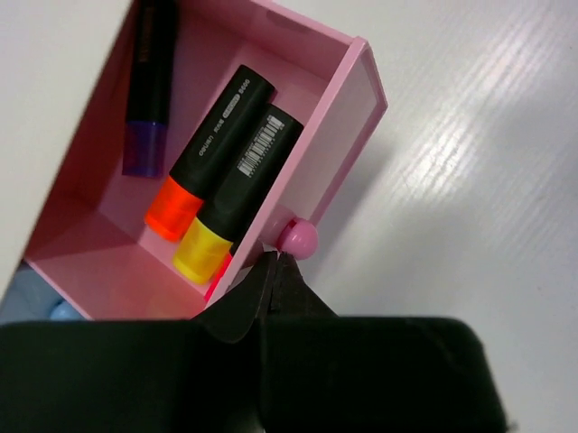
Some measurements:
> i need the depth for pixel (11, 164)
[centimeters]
around 15.8 centimeters
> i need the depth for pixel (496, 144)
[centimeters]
around 23.0 centimeters
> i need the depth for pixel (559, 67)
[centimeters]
around 21.7 centimeters
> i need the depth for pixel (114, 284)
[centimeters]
around 17.7 centimeters
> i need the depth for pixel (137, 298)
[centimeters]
around 17.7 centimeters
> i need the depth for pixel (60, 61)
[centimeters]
around 14.4 centimeters
